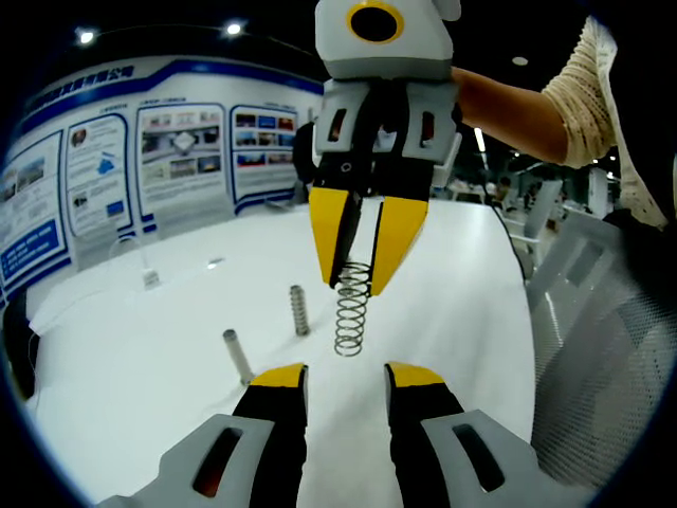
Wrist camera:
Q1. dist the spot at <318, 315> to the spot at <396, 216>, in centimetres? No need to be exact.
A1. 20 cm

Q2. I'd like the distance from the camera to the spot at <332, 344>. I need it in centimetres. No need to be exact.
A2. 22 cm

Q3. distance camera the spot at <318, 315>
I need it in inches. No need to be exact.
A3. 11 in

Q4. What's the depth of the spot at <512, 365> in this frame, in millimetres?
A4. 156 mm

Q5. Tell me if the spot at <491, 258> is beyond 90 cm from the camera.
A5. No

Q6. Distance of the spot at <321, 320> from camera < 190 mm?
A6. No

